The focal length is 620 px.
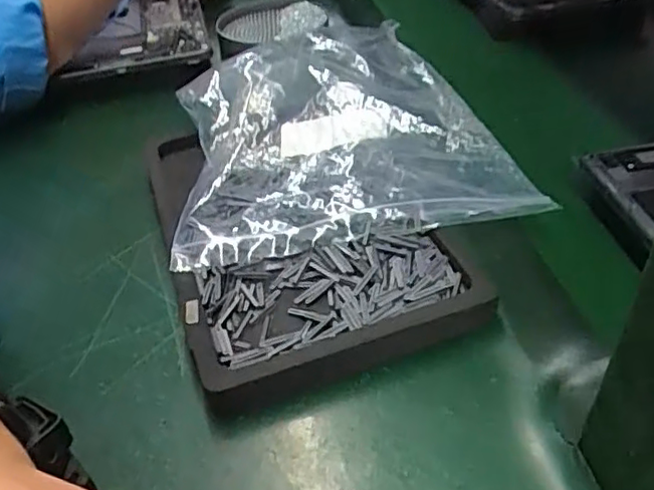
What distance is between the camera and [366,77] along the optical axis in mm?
492

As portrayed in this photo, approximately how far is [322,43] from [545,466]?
362 millimetres

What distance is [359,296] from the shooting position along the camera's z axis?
330 millimetres

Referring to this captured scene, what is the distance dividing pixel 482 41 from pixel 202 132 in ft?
1.272

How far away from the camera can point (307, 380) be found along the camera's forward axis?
0.972ft

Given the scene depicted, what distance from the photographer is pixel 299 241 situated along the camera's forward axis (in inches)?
14.03

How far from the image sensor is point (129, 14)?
2.069ft

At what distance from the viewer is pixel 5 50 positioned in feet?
1.529

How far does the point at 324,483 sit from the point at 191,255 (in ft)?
0.494

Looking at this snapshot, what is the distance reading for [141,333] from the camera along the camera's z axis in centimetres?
34.3

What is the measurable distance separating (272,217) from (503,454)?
0.598 feet

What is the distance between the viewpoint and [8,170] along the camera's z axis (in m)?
0.483

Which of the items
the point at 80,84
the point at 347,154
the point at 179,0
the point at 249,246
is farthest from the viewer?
the point at 179,0

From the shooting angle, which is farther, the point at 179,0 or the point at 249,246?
the point at 179,0

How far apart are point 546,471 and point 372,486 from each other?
7.3 cm

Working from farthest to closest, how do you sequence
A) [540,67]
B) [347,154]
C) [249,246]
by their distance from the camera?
[540,67], [347,154], [249,246]

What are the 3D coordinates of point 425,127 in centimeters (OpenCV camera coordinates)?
(6.7, -8.1, 42.5)

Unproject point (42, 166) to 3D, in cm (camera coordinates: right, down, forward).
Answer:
(-22.5, -6.2, 49.3)

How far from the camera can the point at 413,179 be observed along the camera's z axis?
1.262ft

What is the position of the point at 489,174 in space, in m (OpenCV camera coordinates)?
(0.108, -0.047, 0.412)

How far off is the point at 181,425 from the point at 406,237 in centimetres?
15.7

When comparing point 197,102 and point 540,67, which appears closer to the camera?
point 197,102
